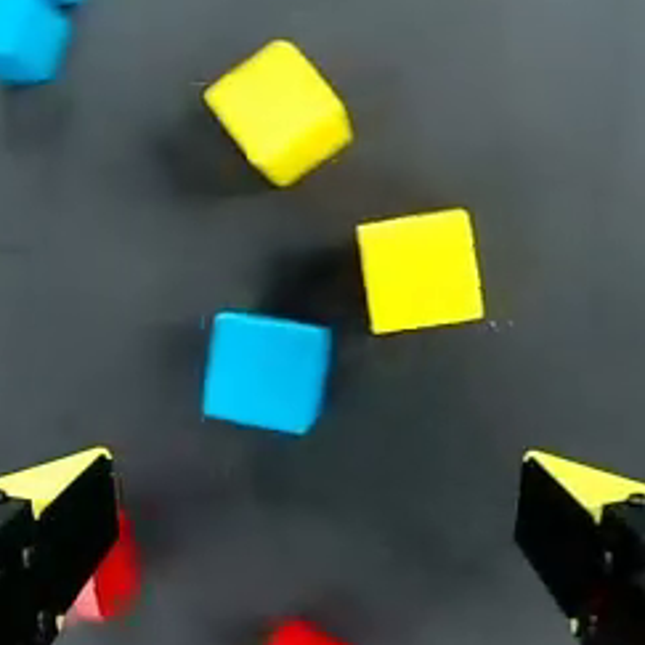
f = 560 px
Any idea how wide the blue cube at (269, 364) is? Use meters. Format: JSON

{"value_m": 0.033}

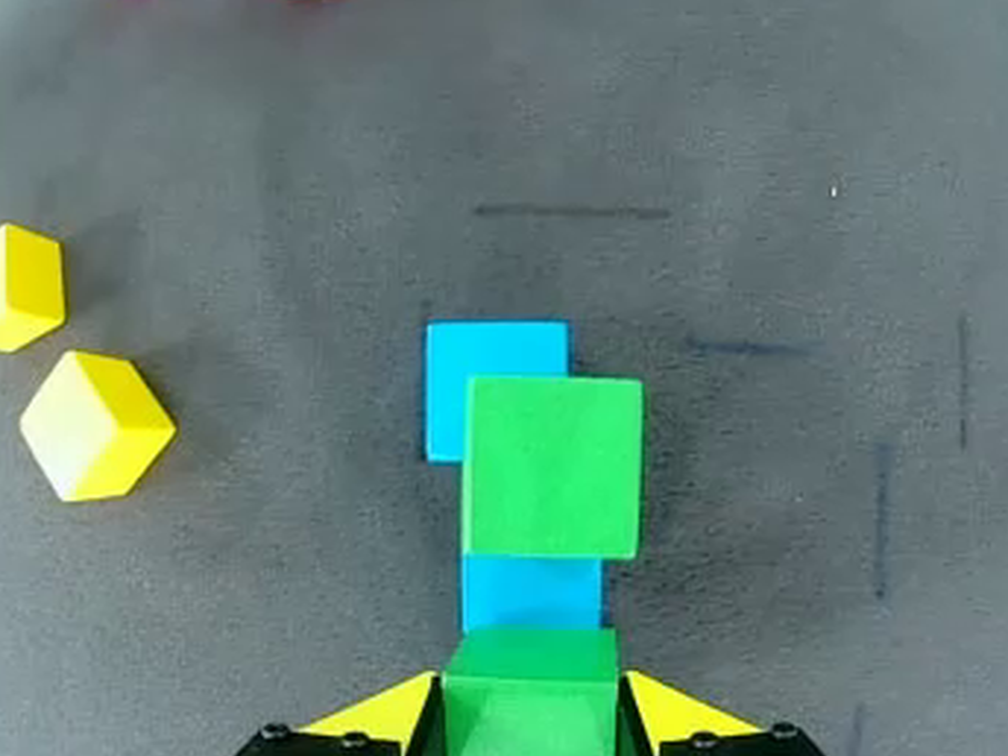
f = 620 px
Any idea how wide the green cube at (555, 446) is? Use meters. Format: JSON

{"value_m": 0.029}

